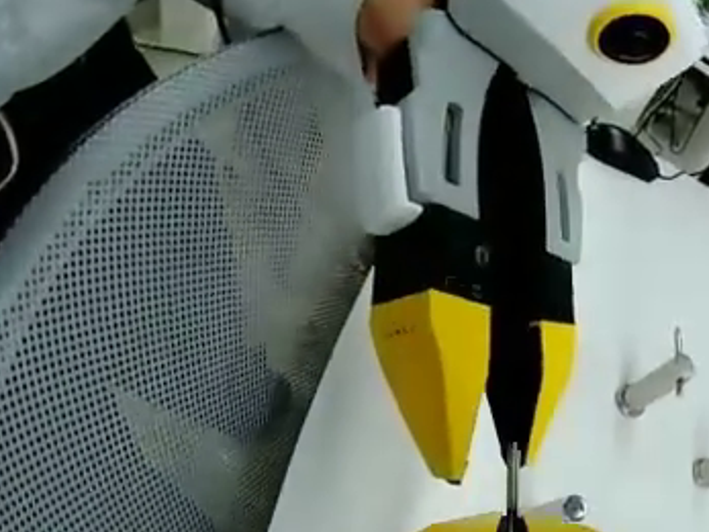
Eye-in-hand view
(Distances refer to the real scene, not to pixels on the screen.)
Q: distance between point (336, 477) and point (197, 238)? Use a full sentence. Point (336, 477) and point (197, 238) are 14.7 centimetres apart.
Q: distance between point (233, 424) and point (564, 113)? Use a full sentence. Point (233, 424) and point (564, 113) are 23.8 centimetres apart.
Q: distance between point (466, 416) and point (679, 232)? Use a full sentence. Point (466, 416) and point (679, 232) are 43.1 centimetres apart.
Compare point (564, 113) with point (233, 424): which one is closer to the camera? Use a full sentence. Between point (564, 113) and point (233, 424), the lens is nearest to point (564, 113).
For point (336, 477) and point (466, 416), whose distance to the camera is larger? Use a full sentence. When point (336, 477) and point (466, 416) are compared by camera distance, the farther is point (336, 477).
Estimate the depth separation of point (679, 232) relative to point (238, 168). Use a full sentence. The depth gap between point (238, 168) and the farther point (679, 232) is 14.3 centimetres.
